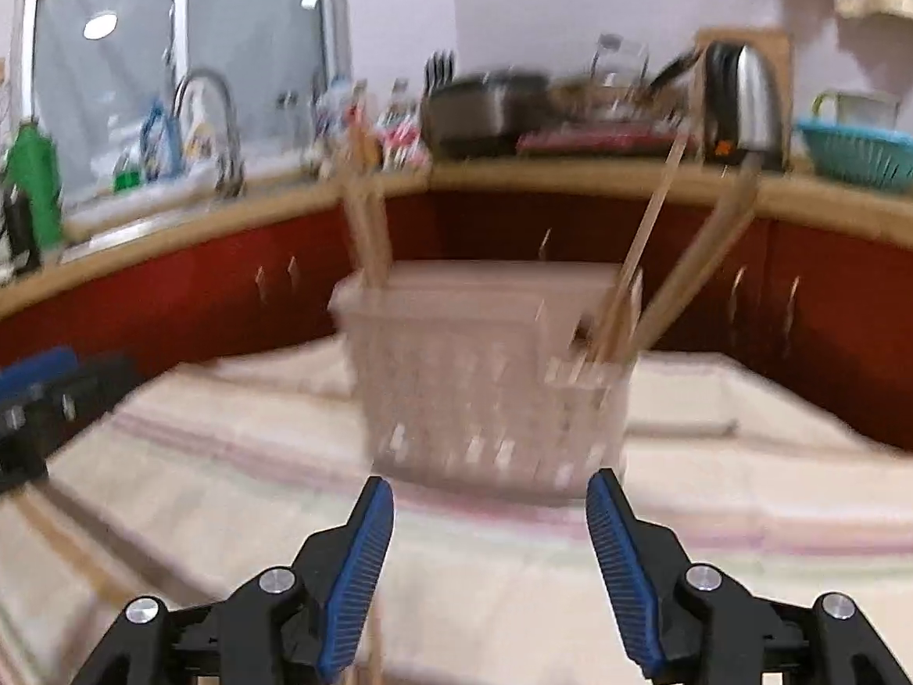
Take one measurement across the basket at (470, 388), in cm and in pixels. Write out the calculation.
Real size ≈ 14.9 cm
Edges: (479, 263), (479, 486)
Size in the image = 486 - 263 = 223 px
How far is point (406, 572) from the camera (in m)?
0.27
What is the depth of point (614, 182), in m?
0.66
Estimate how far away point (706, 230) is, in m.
0.19
